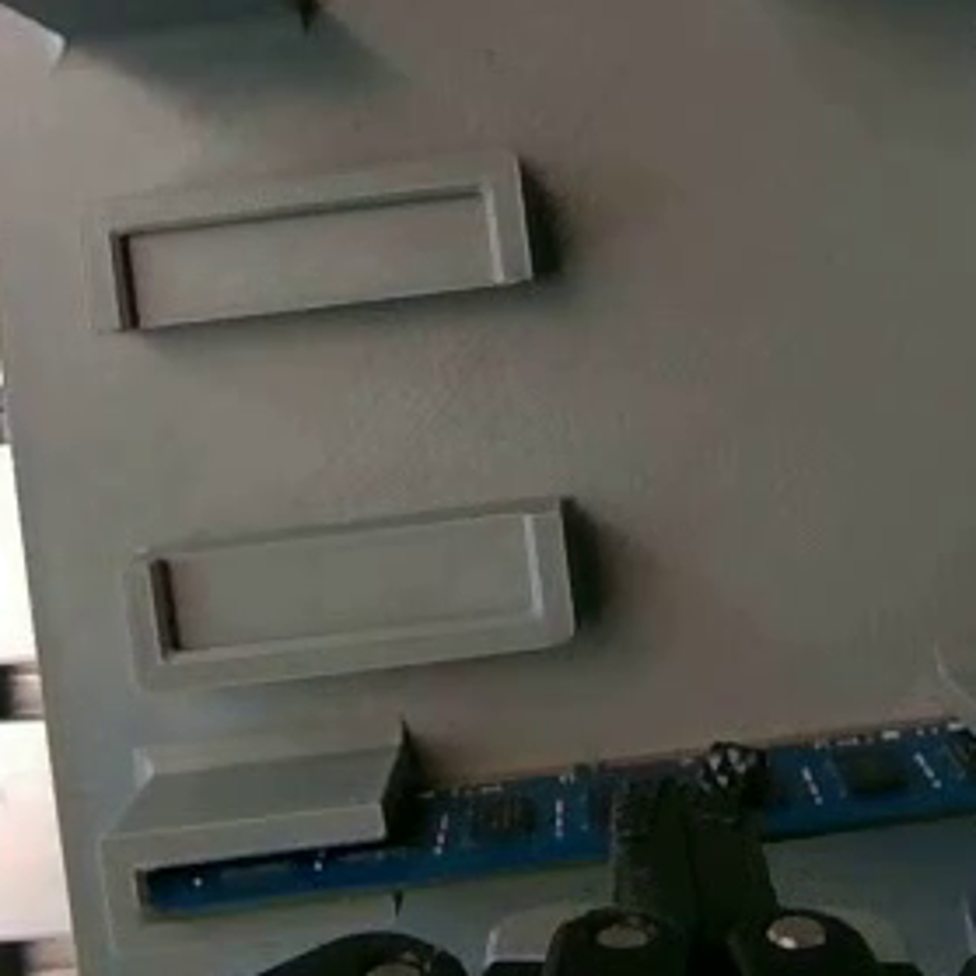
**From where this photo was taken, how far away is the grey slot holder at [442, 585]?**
182 millimetres

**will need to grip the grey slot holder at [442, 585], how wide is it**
19 millimetres

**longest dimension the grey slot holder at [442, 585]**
57 millimetres

